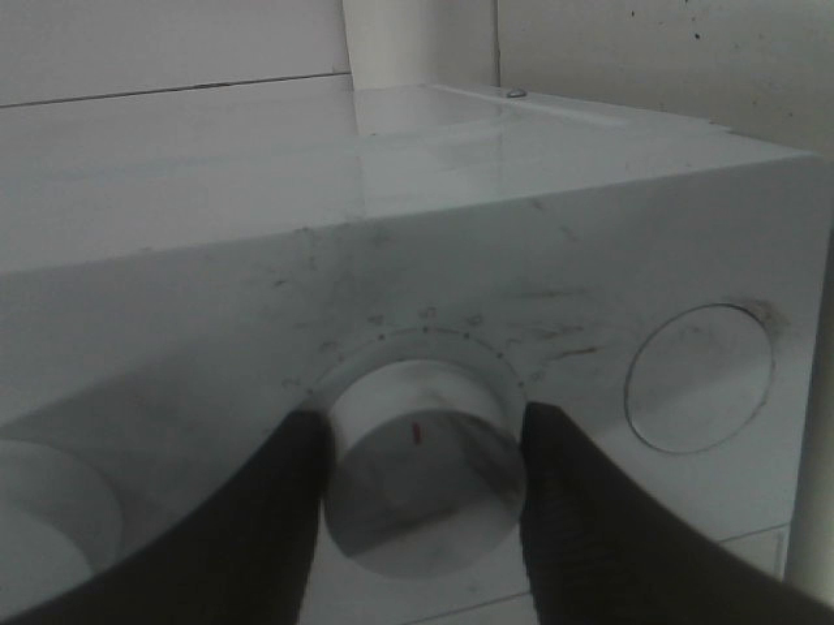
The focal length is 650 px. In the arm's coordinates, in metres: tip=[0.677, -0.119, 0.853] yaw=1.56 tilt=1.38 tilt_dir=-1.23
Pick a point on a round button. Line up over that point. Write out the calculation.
Round button: at (697, 378)
Spot straight below the gripper: (417, 455)
Error right in the picture ≈ -0.008 m, ignoring height (the point only appears right of the landing spot because of the viewpoint)
Error up in the picture ≈ -0.002 m
Picture right, in the arm's axes = (cos(yaw), sin(yaw)) = (cos(1.56), sin(1.56)) = (0.011, 1.000)
Picture up, in the arm's axes = (-sin(yaw), cos(yaw)) = (-1.000, 0.011)
Move = error right × picture right + error up × picture up = -0.008 × (0.011, 1.000) + (-0.002) × (-1.000, 0.011) = (0.002, -0.008) m
Goal = tip + move = (0.677, -0.119) + (0.002, -0.008) = (0.679, -0.127) m
Length of the move = √(0.002² + (-0.008)²) = 0.008 m
Already lined up (within 0.02 m)? 0.008 < 0.02, so yes
